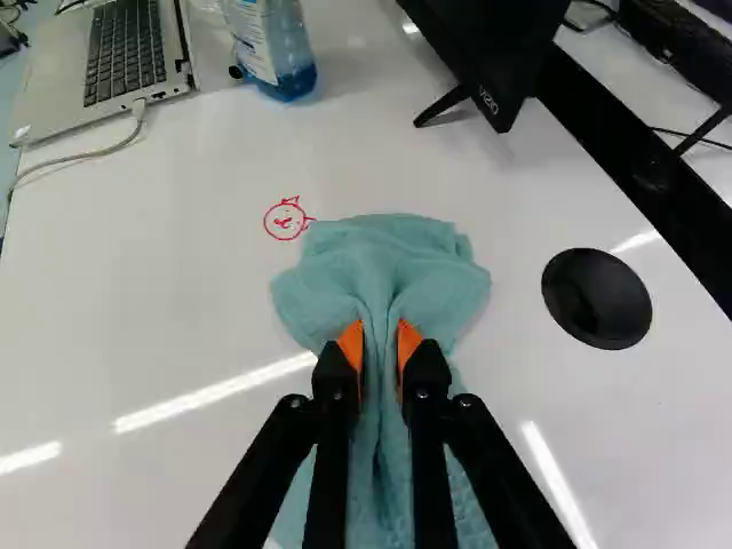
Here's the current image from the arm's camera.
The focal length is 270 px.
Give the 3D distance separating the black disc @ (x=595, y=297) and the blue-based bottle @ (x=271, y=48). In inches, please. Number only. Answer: 15
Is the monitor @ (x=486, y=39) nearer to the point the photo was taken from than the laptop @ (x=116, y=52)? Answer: Yes
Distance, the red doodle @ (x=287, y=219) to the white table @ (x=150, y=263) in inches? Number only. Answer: 5
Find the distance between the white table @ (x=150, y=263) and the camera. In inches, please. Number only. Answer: 10
